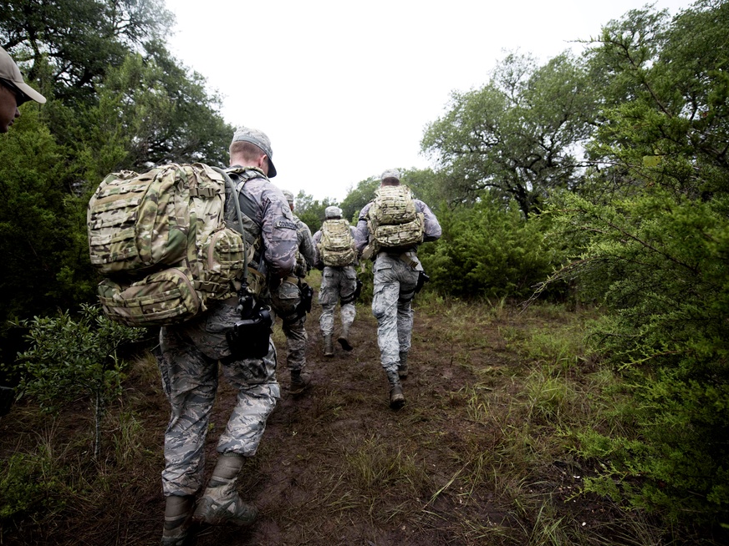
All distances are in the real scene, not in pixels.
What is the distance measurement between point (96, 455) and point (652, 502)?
337 cm

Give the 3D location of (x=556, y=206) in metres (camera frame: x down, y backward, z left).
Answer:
(-0.53, -2.55, -1.54)

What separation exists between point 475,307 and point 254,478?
5.30 metres

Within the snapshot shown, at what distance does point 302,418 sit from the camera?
3.08 metres

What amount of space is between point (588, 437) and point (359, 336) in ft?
13.7

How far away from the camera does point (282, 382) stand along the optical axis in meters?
3.90

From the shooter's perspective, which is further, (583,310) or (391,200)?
(583,310)

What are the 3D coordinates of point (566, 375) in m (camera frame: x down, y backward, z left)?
(1.06, -3.33, -2.11)

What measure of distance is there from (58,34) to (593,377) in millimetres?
17738

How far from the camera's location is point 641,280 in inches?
96.7

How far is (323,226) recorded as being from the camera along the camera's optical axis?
5.17 m

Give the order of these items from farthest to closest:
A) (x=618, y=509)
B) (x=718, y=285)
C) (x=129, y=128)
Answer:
(x=129, y=128)
(x=618, y=509)
(x=718, y=285)

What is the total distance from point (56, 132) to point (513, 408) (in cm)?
686

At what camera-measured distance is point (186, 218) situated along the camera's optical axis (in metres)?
1.73

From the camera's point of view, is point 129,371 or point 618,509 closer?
point 618,509

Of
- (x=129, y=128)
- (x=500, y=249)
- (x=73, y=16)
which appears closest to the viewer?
(x=129, y=128)

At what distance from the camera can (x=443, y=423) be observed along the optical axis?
2.84m

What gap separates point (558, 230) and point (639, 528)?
1717 mm

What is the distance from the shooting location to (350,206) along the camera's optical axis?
62123 millimetres

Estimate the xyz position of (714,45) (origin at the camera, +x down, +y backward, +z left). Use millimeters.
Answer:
(-3443, -4741, -5287)

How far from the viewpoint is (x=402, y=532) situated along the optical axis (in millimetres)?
1852

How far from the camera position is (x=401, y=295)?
371 cm

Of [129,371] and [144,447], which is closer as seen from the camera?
[144,447]
